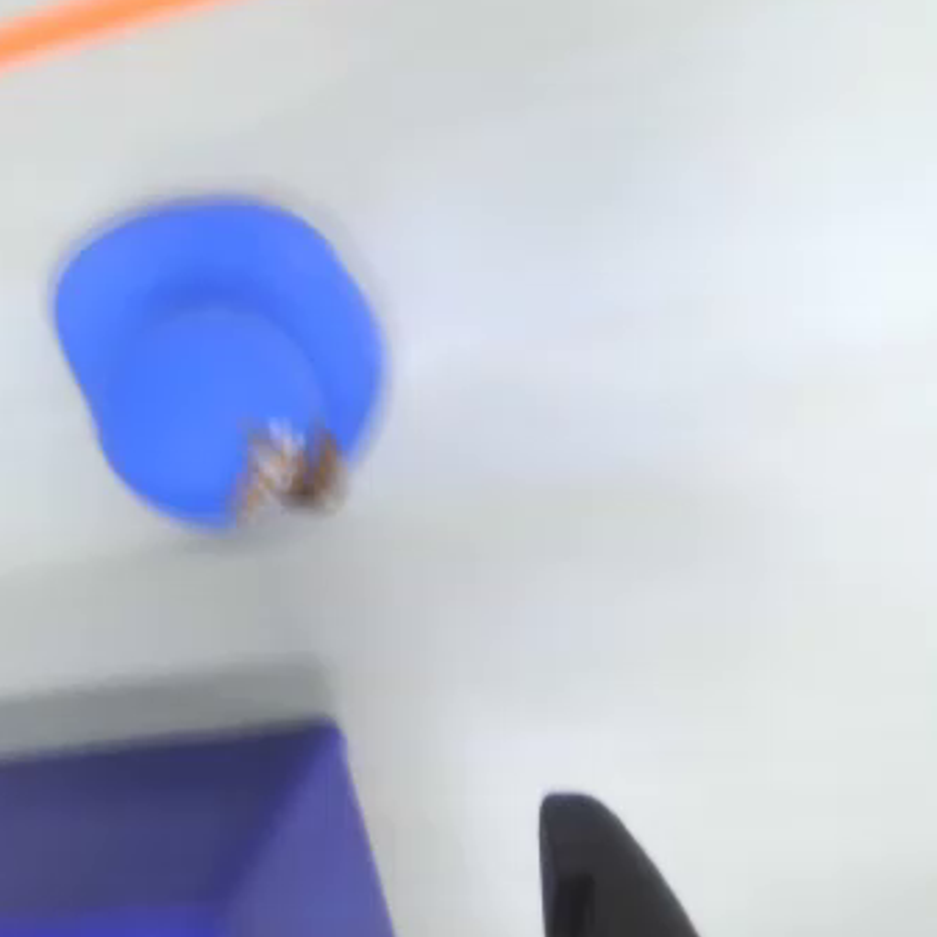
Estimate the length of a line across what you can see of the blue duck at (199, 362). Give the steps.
Real span ≈ 7.6 cm
Endpoints: (87, 407), (366, 296)
Span in pixels = √((366 - 87)² + (407 - 296)²) = 300 px
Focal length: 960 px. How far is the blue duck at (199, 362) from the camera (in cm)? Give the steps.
Depth = focal length × real span / span in pixels = 960 × 7.6 / 300 = 24.3 cm
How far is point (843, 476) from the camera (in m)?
0.220
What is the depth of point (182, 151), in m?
0.245
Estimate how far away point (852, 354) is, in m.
0.217
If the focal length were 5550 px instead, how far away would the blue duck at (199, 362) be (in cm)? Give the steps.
Depth = focal length × real span / span in pixels = 5550 × 7.6 / 300 = 140.6 cm
